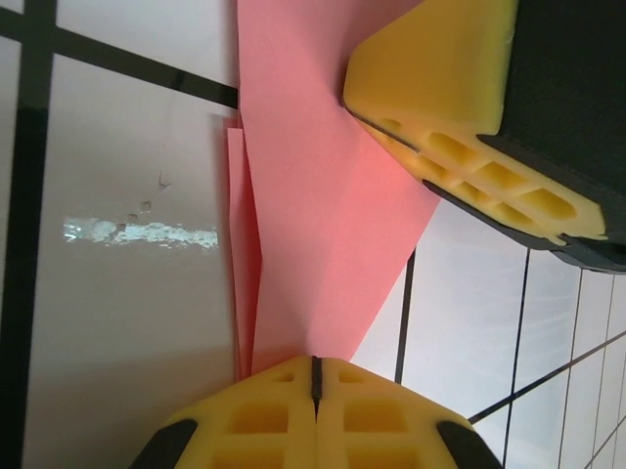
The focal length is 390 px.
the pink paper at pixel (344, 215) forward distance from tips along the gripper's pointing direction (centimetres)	2
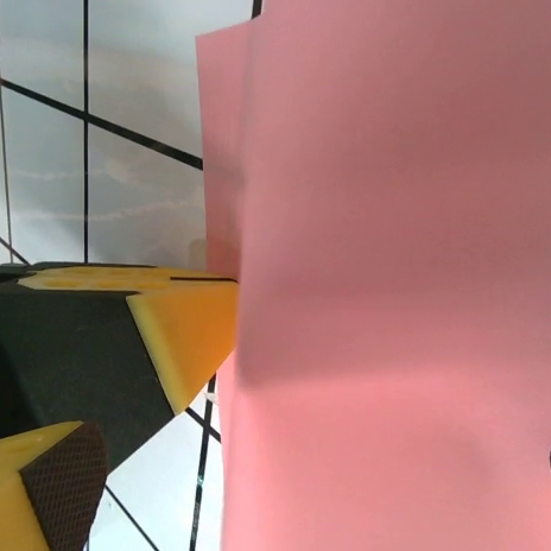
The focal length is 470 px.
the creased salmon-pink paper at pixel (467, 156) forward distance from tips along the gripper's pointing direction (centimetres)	3
